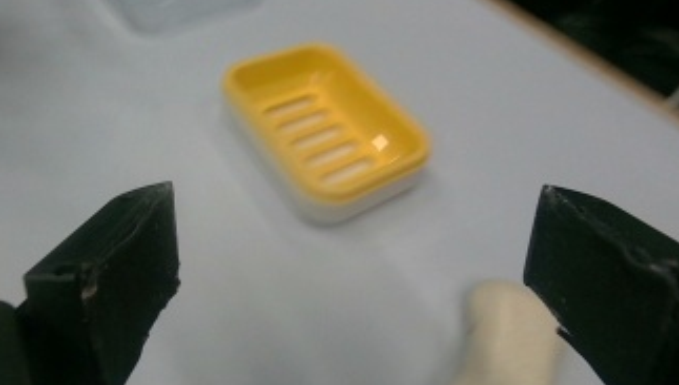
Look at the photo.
The point at column 108, row 47 and the soap near column 497, row 369: which of them is farther from the lens? Return JSON. -> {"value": "point at column 108, row 47"}
The point at column 190, row 318 and the dish near column 324, row 131: which of them is farther from the lens? Return JSON. -> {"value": "dish near column 324, row 131"}
The point at column 24, row 9 and the point at column 610, row 327: which of them is farther from the lens? Return JSON. -> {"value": "point at column 24, row 9"}
The point at column 591, row 137 and the point at column 314, row 154: which of them is farther from the lens? Return JSON. -> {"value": "point at column 591, row 137"}
how far apart the soap near column 497, row 369 and the dish near column 324, row 131
Report lengths in cm. Roughly is fine. Return JSON. -> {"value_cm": 18}
What's the 3D distance the point at column 610, row 327 to the point at column 24, row 9? Report lengths in cm. Roughly is fine. Return JSON. -> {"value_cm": 45}
How far is the point at column 320, row 190 from me, looking through this camera? Report lengths in cm. Roughly is fine. Return JSON. -> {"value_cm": 25}
